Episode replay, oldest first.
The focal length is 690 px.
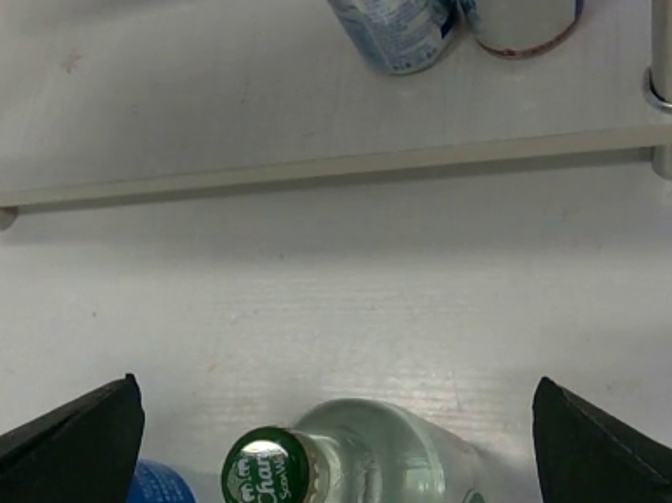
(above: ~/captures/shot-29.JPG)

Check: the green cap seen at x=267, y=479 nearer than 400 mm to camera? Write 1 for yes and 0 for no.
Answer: 1
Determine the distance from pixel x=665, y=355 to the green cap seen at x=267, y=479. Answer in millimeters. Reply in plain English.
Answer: The direct distance between pixel x=665, y=355 and the green cap seen at x=267, y=479 works out to 209 mm.
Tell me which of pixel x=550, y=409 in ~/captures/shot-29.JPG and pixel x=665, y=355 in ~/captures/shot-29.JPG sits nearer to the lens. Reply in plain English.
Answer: For pixel x=550, y=409 in ~/captures/shot-29.JPG versus pixel x=665, y=355 in ~/captures/shot-29.JPG, closer to the camera is pixel x=550, y=409 in ~/captures/shot-29.JPG.
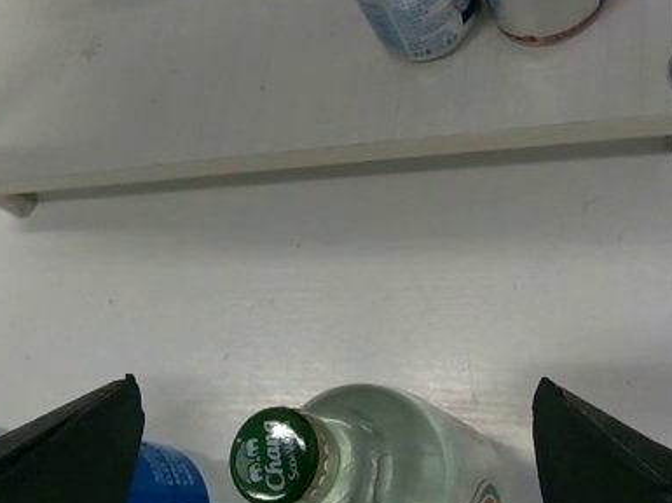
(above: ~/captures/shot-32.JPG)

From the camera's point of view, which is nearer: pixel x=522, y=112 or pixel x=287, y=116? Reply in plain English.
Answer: Of pixel x=522, y=112 and pixel x=287, y=116, the lower depth value goes to pixel x=522, y=112.
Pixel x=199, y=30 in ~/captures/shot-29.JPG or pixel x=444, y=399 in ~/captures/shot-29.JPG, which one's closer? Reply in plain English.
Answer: When pixel x=444, y=399 in ~/captures/shot-29.JPG and pixel x=199, y=30 in ~/captures/shot-29.JPG are compared by distance to the camera, the closer is pixel x=444, y=399 in ~/captures/shot-29.JPG.
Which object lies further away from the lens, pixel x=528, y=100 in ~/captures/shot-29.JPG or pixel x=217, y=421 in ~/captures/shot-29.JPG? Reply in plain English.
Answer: Measured from the camera, the farther of pixel x=528, y=100 in ~/captures/shot-29.JPG and pixel x=217, y=421 in ~/captures/shot-29.JPG is pixel x=217, y=421 in ~/captures/shot-29.JPG.
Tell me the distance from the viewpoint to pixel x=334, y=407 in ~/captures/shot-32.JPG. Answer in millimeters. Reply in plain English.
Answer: Relative to the camera, pixel x=334, y=407 in ~/captures/shot-32.JPG sits at a depth of 216 mm.
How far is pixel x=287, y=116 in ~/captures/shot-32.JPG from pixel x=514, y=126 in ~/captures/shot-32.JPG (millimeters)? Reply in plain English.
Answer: The vector from pixel x=287, y=116 in ~/captures/shot-32.JPG to pixel x=514, y=126 in ~/captures/shot-32.JPG has a length of 119 mm.
